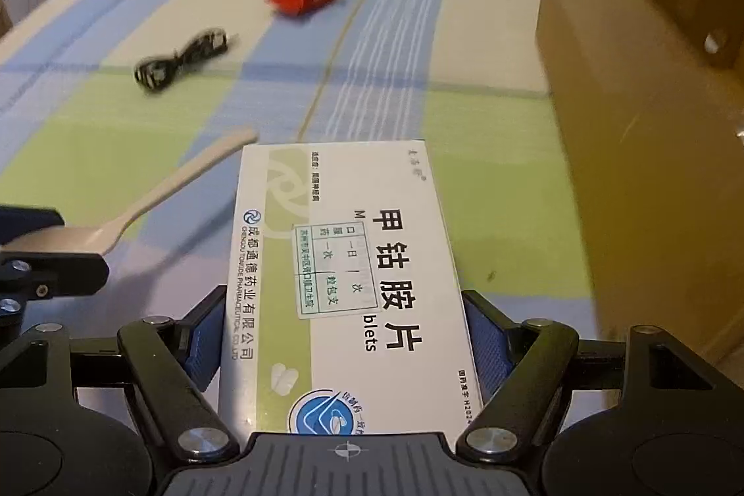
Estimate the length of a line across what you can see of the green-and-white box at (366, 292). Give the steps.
Actual span ≈ 6.1 cm
Endpoints: (227, 289), (459, 294)
Span in the image = √((459 − 227)² + (294 − 289)²) = 232 px
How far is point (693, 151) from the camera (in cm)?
12.4
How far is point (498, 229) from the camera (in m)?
0.25
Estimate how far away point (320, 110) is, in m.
0.33
